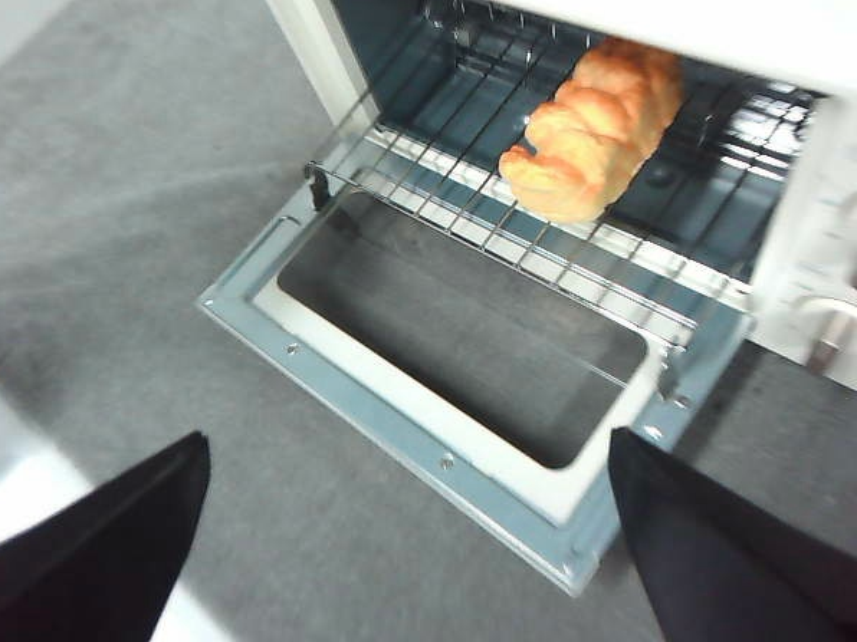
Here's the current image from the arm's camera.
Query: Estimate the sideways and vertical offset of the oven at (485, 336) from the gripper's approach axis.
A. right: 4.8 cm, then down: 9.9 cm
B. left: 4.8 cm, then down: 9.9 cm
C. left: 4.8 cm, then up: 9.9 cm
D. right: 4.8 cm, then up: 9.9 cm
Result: A. right: 4.8 cm, then down: 9.9 cm
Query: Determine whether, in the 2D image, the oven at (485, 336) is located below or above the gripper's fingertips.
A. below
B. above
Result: B. above
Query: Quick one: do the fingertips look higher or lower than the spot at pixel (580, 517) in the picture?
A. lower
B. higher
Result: B. higher
